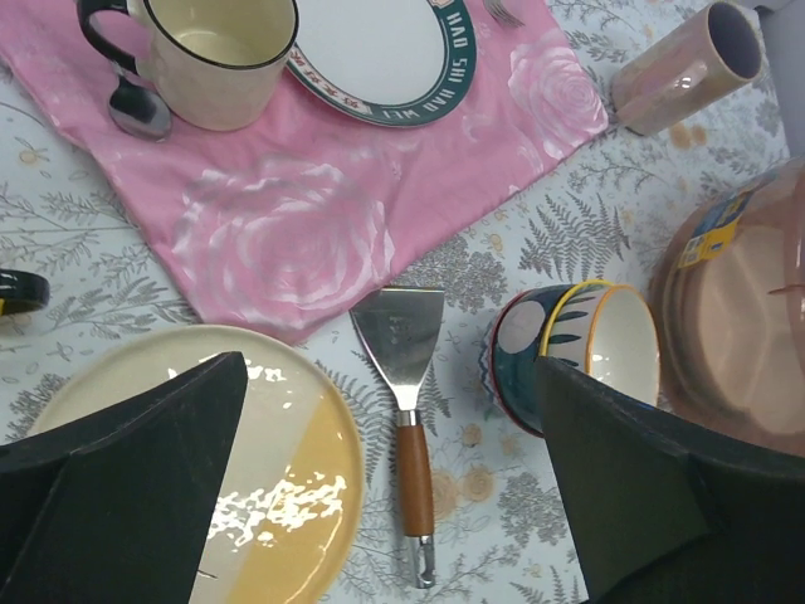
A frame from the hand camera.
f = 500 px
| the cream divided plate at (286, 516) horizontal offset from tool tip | 0.070 meters to the left. |
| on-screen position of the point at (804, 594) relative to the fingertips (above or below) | Below. |
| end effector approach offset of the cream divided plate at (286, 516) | 0.020 meters. |
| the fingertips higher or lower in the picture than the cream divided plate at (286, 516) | Higher. |
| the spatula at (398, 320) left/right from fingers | 0.005 meters to the right. |
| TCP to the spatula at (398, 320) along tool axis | 0.161 meters. |
